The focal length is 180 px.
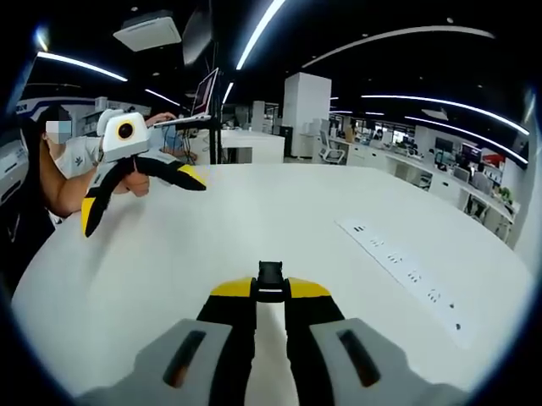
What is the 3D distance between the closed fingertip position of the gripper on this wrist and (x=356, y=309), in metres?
0.082

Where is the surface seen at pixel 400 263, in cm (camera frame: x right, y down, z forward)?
(17.6, 8.2, 18.1)

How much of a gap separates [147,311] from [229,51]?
4680 millimetres

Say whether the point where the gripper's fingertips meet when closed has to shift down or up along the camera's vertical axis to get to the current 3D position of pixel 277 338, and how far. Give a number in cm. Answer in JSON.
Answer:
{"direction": "down", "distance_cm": 5.0}

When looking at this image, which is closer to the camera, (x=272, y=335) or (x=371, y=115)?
(x=272, y=335)

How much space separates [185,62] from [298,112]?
13.188ft

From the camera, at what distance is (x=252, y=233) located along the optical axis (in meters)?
0.244

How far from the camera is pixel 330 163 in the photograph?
309.3cm

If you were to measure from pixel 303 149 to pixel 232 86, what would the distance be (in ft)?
10.295

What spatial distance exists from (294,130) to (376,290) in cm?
492.5

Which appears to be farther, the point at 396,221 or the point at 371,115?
the point at 371,115

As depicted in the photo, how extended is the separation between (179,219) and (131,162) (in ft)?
0.399

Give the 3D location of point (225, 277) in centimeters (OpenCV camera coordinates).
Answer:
(-4.4, 7.6, 16.7)

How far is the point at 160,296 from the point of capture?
0.426ft

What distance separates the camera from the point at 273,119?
5.283 metres

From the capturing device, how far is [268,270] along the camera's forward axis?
137 mm

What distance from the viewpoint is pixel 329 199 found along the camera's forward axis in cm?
37.2

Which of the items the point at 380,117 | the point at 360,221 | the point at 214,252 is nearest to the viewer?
the point at 214,252

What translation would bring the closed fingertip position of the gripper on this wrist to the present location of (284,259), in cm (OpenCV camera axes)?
(0.6, 1.0, 7.0)

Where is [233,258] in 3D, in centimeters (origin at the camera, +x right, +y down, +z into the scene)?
(-4.1, 6.4, 19.4)

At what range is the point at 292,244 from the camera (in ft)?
0.741

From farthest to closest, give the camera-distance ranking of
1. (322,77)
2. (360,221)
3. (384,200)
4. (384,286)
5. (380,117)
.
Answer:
(380,117), (322,77), (384,200), (360,221), (384,286)

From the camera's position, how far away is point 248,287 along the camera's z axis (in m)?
0.093

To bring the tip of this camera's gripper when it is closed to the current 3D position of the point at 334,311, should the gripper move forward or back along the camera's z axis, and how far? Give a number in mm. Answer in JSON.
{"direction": "back", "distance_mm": 64}

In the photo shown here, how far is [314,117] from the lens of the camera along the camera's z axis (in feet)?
14.617

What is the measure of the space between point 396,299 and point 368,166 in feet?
8.736

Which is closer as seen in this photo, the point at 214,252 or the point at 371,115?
the point at 214,252
